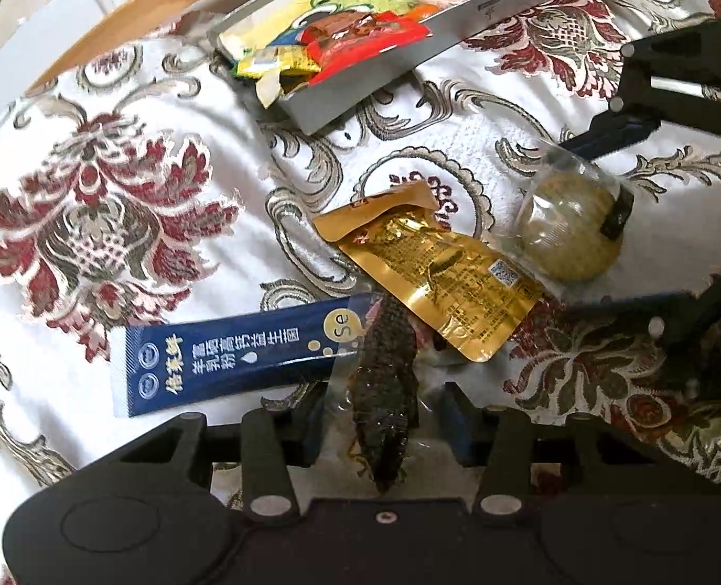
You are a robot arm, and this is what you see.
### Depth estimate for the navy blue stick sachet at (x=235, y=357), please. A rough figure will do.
About 6 in.

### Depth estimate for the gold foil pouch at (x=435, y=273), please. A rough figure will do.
About 7 in.

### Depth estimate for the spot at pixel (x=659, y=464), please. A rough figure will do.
About 2 in.

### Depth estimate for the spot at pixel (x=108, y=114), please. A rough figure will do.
About 9 in.

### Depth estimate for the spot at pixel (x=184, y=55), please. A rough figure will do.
About 11 in.

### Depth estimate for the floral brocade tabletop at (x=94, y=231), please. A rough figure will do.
About 7 in.

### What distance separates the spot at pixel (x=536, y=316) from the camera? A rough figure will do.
7 in or so.

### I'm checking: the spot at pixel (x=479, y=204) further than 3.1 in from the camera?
Yep

